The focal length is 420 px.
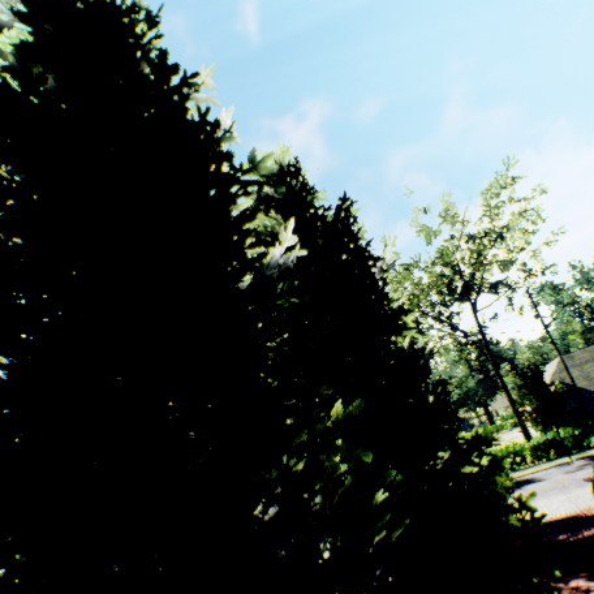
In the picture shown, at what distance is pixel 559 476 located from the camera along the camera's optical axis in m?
22.9

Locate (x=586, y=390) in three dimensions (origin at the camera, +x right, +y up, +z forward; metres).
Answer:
(27.01, -8.68, 35.99)

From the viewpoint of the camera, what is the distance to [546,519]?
52.3 feet

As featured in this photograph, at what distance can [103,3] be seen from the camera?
10.7ft

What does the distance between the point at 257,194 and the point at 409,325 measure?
4.49 m

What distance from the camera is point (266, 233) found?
345 inches

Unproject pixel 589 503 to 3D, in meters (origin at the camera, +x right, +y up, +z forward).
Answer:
(12.26, -8.65, 15.88)

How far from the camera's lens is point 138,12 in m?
4.65

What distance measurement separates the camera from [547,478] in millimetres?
23279

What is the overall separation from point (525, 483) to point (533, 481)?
508 millimetres

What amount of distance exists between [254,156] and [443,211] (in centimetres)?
2970

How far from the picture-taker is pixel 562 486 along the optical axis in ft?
66.2

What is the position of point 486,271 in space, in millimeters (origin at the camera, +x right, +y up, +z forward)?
(17189, 2228, 36415)

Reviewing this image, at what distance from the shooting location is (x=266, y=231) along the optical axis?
8771 millimetres

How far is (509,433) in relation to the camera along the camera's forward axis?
2749 inches
